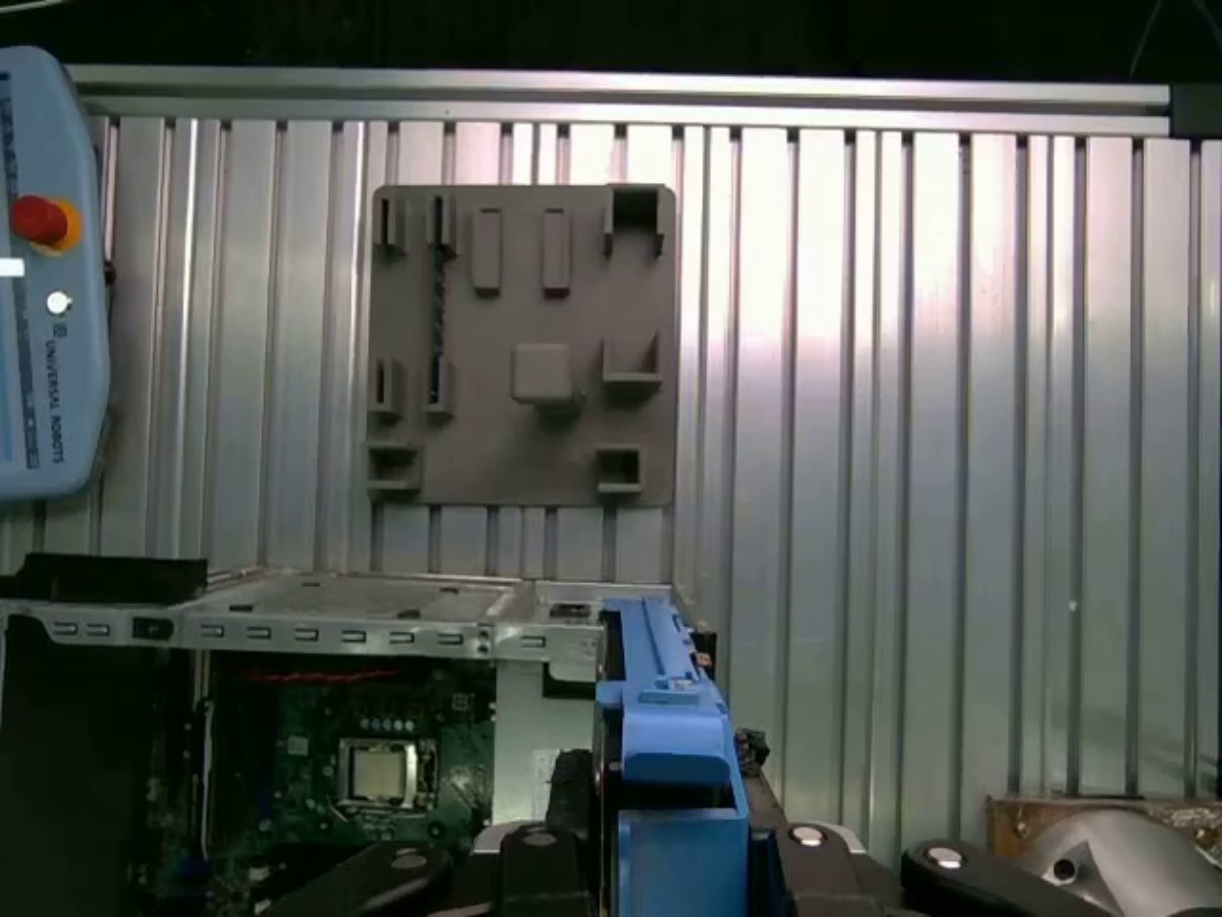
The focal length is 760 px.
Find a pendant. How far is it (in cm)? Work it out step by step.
Position in the image: (39, 287)
Edges: (55, 58), (55, 497)
Apparent size = 497 - 58 = 439 px
Actual size ≈ 28.3 cm
Depth = focal length * actual size / apparent size = 760 * 28.3 / 439 = 49.0 cm
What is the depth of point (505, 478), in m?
0.51
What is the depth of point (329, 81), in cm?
51.9
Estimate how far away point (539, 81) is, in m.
0.52
